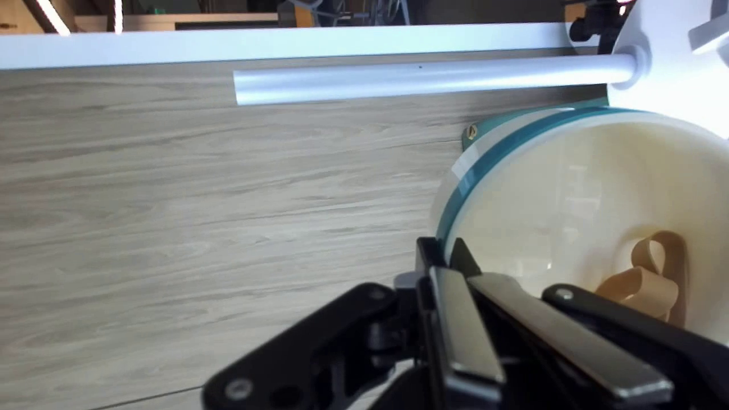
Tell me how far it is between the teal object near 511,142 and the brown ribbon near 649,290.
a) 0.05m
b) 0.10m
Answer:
b)
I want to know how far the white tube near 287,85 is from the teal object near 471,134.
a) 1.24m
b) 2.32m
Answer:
a)
